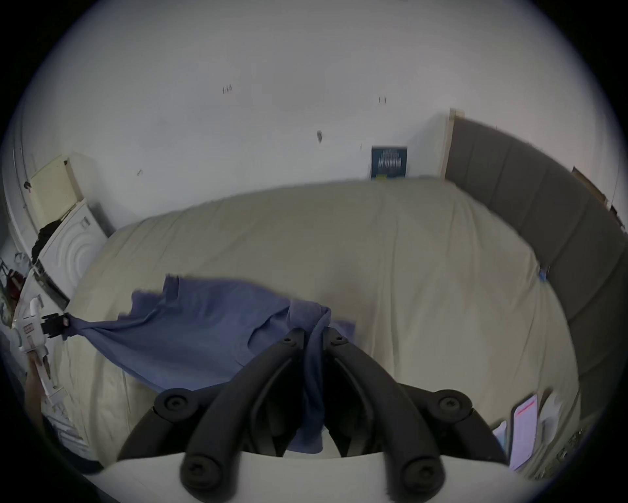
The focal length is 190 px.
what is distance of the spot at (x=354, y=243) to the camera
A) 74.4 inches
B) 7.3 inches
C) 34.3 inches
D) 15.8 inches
D
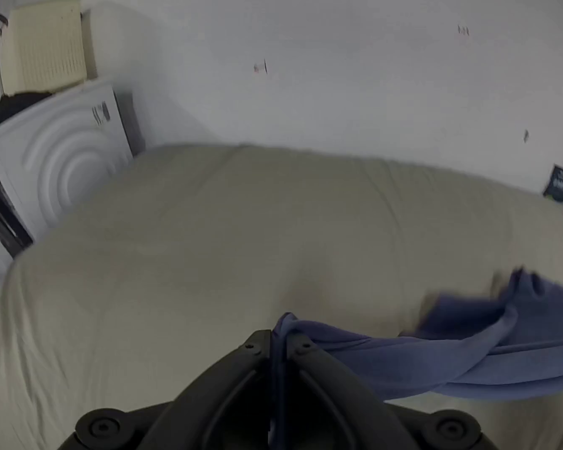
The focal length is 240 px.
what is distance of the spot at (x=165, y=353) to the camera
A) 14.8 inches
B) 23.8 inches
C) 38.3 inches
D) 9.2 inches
D
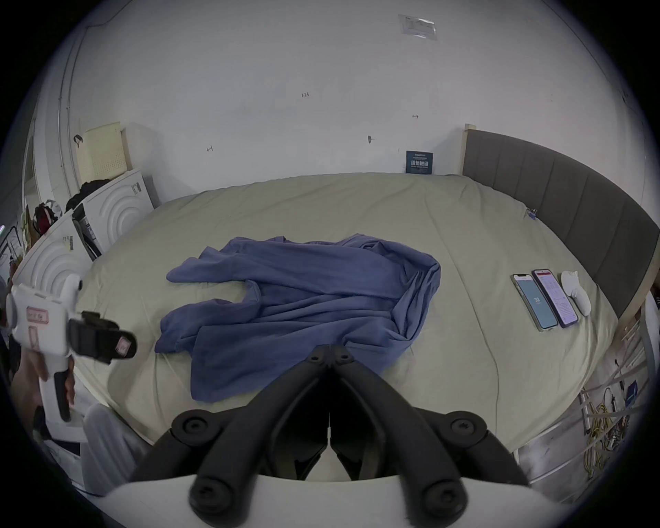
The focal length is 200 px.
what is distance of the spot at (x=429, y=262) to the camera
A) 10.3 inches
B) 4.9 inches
A
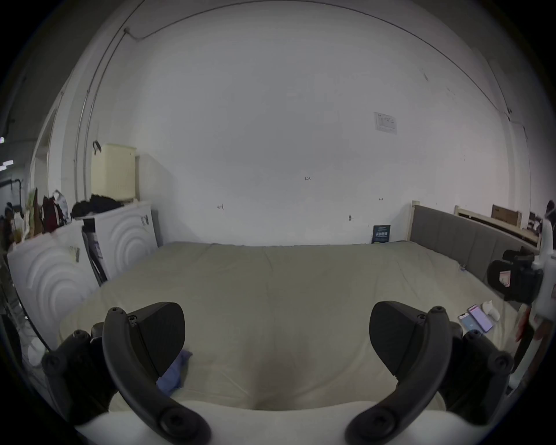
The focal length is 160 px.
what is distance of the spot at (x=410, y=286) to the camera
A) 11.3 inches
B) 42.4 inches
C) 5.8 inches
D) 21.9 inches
D
